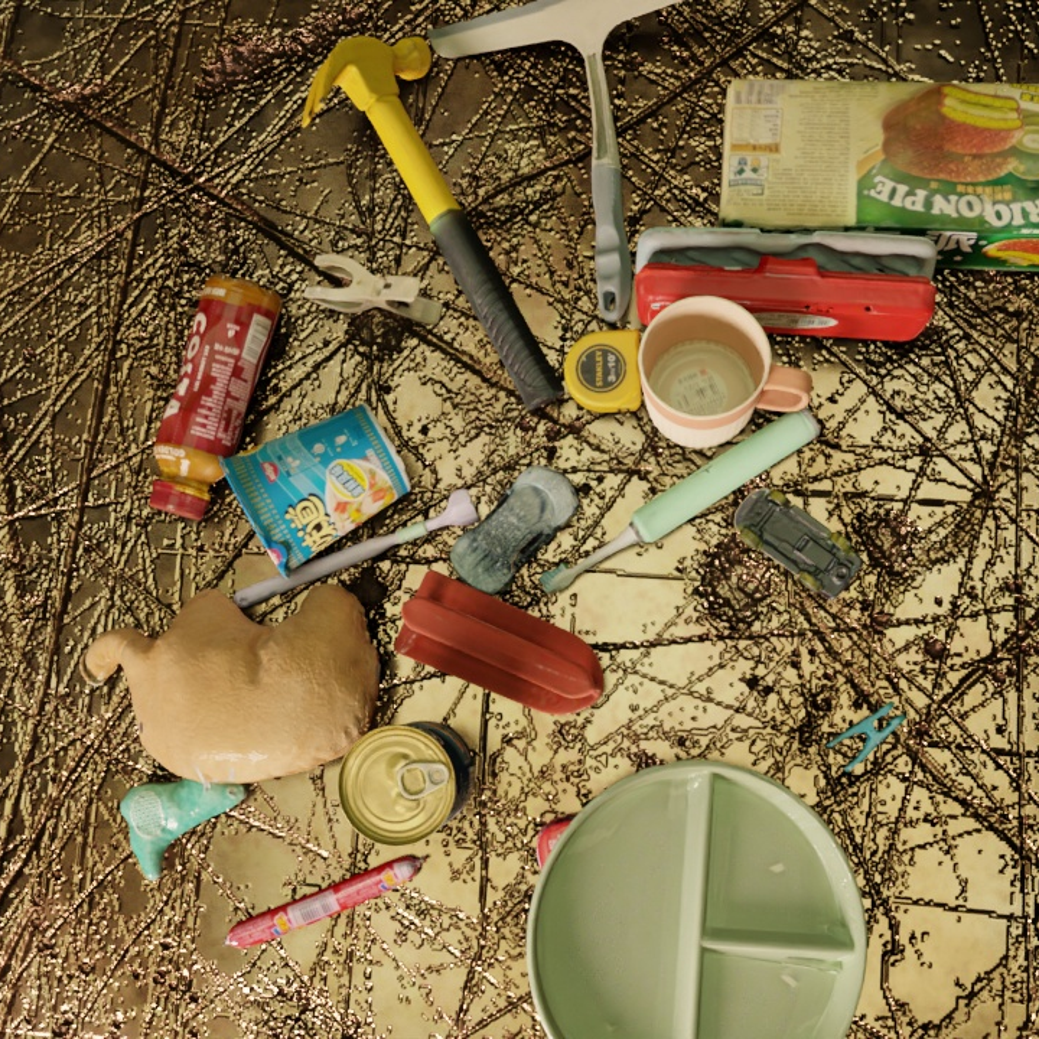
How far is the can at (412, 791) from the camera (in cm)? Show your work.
Edges: (338, 783), (471, 783)
Real size: about 8.8 cm
Size in pixels = 471 - 338 = 133 px
Focal length: about 1320 px
Depth = focal length * real size / size in pixels = 1320 * 8.8 / 133 = 87.3 cm
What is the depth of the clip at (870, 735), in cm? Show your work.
Edges: (842, 771), (906, 716)
Real size: about 5.7 cm
Size in pixels = sqrt((906 - 842)^2 + (771 - 716)^2) = 84 px
Depth = focal length * real size / size in pixels = 1320 * 5.7 / 84 = 89.6 cm
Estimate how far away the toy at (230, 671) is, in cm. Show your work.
Edges: (84, 675), (379, 660)
Real size: about 20.5 cm
Size in pixels = sqrt((379 - 84)^2 + (675 - 660)^2) = 295 px
Depth = focal length * real size / size in pixels = 1320 * 20.5 / 295 = 91.7 cm
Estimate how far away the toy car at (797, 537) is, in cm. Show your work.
Edges: (741, 501), (852, 582)
Real size: about 9.4 cm
Size in pixels = sqrt((852 - 741)^2 + (582 - 501)^2) = 137 px
Depth = focal length * real size / size in pixels = 1320 * 9.4 / 137 = 90.6 cm
